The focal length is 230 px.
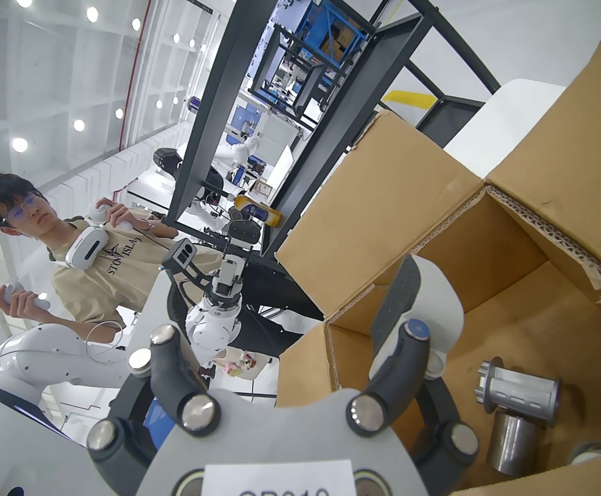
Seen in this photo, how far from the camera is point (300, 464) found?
4.9 centimetres

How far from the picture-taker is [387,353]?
0.07 metres

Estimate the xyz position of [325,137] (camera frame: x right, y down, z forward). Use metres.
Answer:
(0.091, -0.361, 0.741)

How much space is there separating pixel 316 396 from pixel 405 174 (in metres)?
0.26

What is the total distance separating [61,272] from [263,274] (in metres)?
0.72

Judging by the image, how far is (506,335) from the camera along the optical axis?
0.25 meters

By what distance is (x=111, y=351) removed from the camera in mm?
465

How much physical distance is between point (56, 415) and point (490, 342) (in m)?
4.48

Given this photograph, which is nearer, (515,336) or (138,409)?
(138,409)

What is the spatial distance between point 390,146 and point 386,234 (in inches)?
3.43

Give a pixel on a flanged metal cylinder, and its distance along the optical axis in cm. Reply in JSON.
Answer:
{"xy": [520, 393], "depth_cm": 18.7}

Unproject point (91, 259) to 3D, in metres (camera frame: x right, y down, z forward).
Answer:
(-0.700, 0.039, 0.745)

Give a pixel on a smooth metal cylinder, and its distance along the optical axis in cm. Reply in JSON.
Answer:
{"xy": [509, 444], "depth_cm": 18.5}

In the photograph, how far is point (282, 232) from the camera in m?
0.72

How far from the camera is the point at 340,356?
0.27 m

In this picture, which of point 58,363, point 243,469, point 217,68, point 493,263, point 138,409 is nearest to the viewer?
point 243,469

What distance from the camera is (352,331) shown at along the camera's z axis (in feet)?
1.03

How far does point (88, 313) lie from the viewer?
768 millimetres

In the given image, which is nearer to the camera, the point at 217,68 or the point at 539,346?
the point at 539,346
